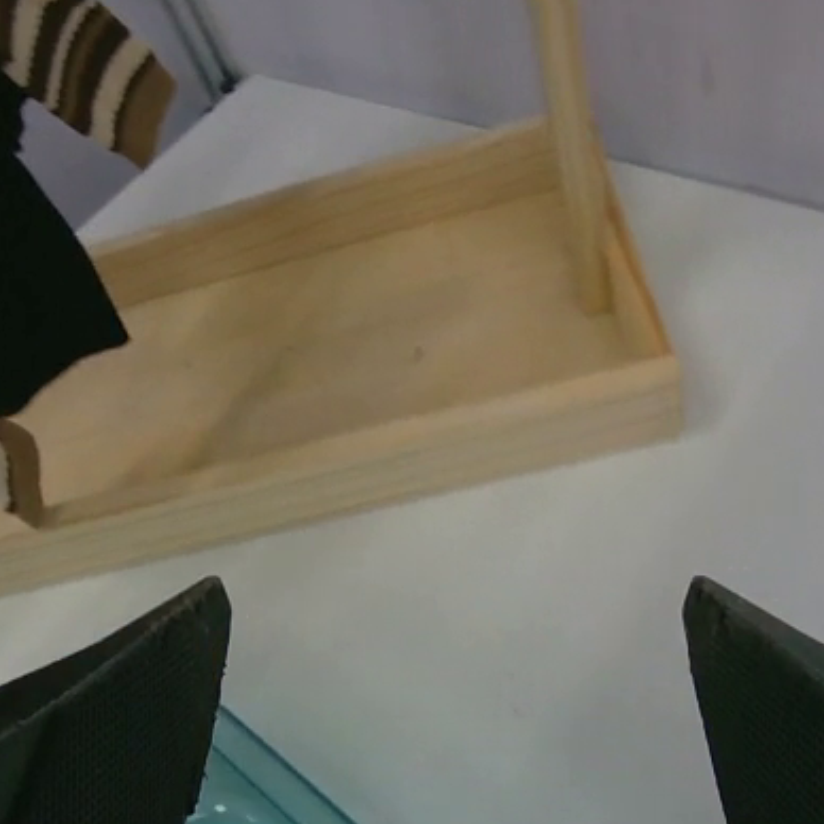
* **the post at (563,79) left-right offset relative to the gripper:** right: 49 millimeters
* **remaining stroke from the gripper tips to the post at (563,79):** 298 millimeters
